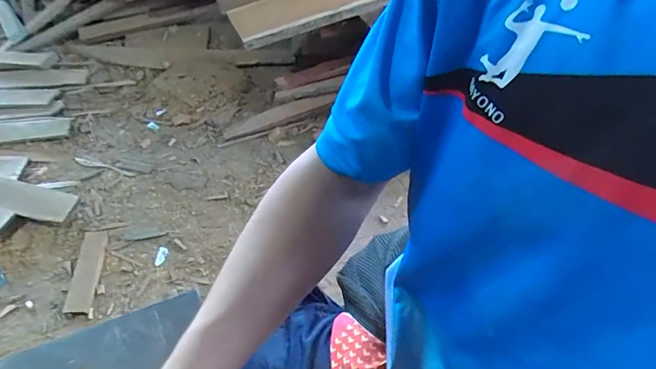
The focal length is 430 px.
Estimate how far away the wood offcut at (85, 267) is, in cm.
143.1
